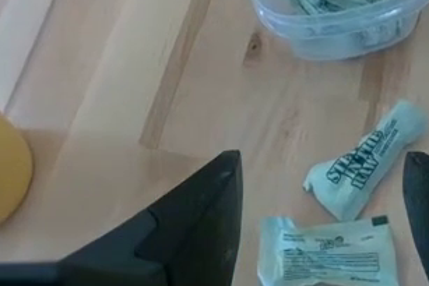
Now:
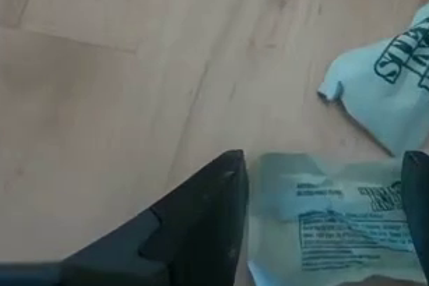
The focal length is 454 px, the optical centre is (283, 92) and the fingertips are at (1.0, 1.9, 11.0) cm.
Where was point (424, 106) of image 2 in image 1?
[355, 195]
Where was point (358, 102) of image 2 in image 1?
[320, 193]
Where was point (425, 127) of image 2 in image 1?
[358, 206]
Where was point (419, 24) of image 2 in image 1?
[352, 150]
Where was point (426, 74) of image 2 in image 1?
[355, 178]
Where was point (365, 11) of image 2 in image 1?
[332, 138]
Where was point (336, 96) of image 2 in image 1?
[310, 189]
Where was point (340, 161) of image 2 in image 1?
[308, 223]
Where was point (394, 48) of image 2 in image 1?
[337, 164]
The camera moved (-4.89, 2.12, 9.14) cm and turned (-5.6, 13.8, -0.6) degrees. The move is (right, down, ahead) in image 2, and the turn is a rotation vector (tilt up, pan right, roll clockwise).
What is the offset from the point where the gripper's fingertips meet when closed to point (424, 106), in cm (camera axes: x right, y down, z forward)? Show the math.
Same point in image 1: (355, 195)
Lens distortion: small
Without the rotation = (355, 195) rotated by (5.6, -13.8, 0.6) degrees = (244, 149)
Parallax in x = 244 - 424 = -180 px
Pixels from centre = 244 - 283 = -39 px
Depth = (focal length · move right - pixels from centre · move ahead) / parallax = (454 · (-4.89) - (-39) · 9.14) / (-180) = (-2220.06 - (-356.46)) / (-180) = -1863.6 / (-180) = 10.4 cm
Right of the camera = (x - centre x) · depth / focal length = (424 - 283) · 10.4 / 454 = 3.2 cm
Down from the camera = (y - centre y) · depth / focal length = (106 - 92) · 10.4 / 454 = 0.3 cm
Offset = (right, down, depth) - fingertips = (3.2, 0.3, 10.4) - (1.0, 1.9, 11.0) = (2.2, -1.6, -0.6) cm
If I closed now, would that point be between the fingertips? maybe
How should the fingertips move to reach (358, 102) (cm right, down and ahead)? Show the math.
Same point in image 1: (320, 193)
Lens distortion: small
Without the rotation = (320, 193) rotated by (5.6, -13.8, 0.6) degrees = (209, 148)
Parallax in x = 209 - 358 = -149 px
Pixels from centre = 209 - 283 = -74 px
Depth = (focal length · move right - pixels from centre · move ahead) / parallax = (454 · (-4.89) - (-74) · 9.14) / (-149) = (-2220.06 - (-676.36)) / (-149) = -1543.7 / (-149) = 10.4 cm
Right of the camera = (x - centre x) · depth / focal length = (358 - 283) · 10.4 / 454 = 1.7 cm
Down from the camera = (y - centre y) · depth / focal length = (102 - 92) · 10.4 / 454 = 0.2 cm
Offset = (right, down, depth) - fingertips = (1.7, 0.2, 10.4) - (1.0, 1.9, 11.0) = (0.7, -1.7, -0.6) cm
If I closed now, would that point be between the fingertips? maybe
